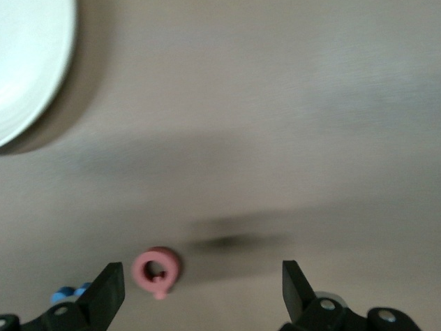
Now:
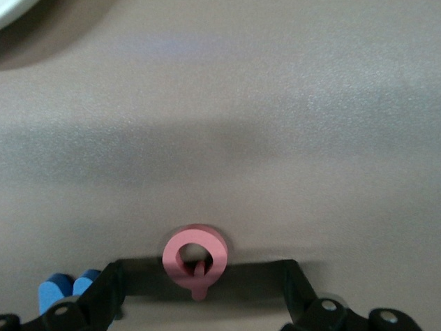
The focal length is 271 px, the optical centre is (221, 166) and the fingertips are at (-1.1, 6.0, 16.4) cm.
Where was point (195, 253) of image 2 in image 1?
[156, 267]
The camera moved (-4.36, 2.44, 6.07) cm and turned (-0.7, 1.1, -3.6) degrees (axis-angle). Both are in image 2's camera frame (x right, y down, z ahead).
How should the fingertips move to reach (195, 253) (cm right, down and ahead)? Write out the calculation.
Same point in image 1: (156, 267)
Lens distortion: small
Without the rotation = (156, 267) rotated by (0.7, -1.1, 3.6) degrees = (145, 259)
Shift in x = 145 − 195 = -50 px
Pixels from centre = 145 − 221 = -76 px
Depth = (focal length × move right − pixels from centre × move ahead) / shift = (271 × (-4.36) − (-76) × 6.07) / (-50) = (-1181.56 − (-461.32)) / (-50) = -720.24 / (-50) = 14.4 cm
Right of the camera = (x − centre x) × depth / focal length = (195 − 221) × 14.4 / 271 = -1.4 cm
Down from the camera = (y − centre y) × depth / focal length = (253 − 166) × 14.4 / 271 = 4.6 cm
From the fingertips = (right, down, depth) − fingertips = (-1.4, 4.6, 14.4) − (-1.1, 6.0, 16.4) = (-0.3, -1.4, -2.0) cm
Is that point where the fingertips would close? maybe
